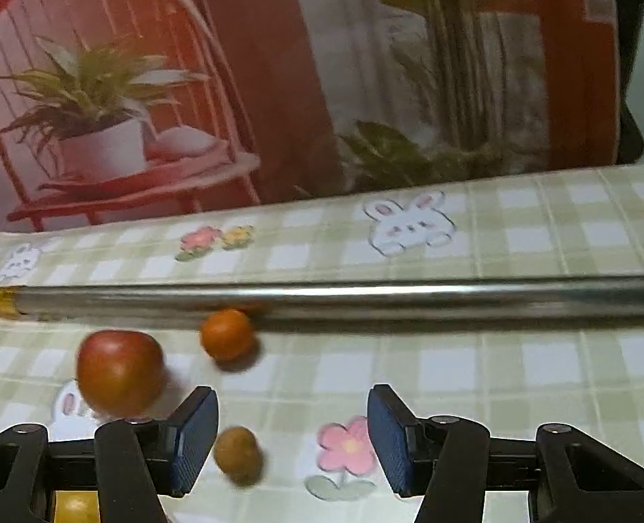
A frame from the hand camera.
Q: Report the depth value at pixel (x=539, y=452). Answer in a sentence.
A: The depth is 3.2 inches.
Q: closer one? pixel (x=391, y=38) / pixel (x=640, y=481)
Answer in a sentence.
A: Pixel (x=640, y=481) sits closer.
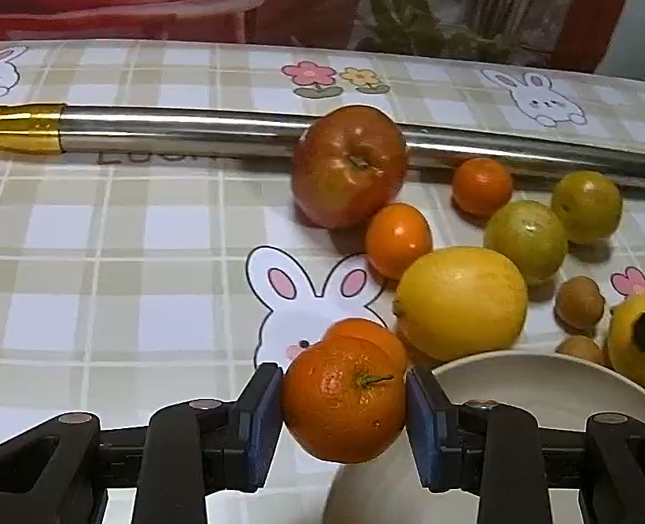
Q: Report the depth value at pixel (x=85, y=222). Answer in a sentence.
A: The depth is 11.8 inches.
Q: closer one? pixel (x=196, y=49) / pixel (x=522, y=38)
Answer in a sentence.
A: Pixel (x=196, y=49) sits closer.
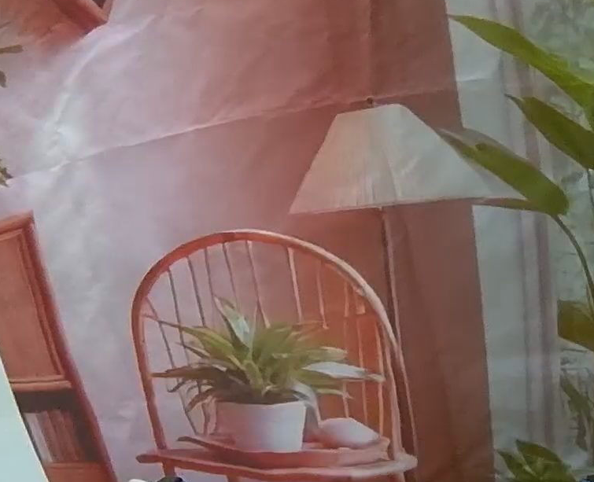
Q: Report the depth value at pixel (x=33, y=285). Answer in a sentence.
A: The depth is 36.0 inches.
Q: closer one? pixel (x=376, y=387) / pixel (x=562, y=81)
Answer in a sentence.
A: Pixel (x=562, y=81) sits closer.
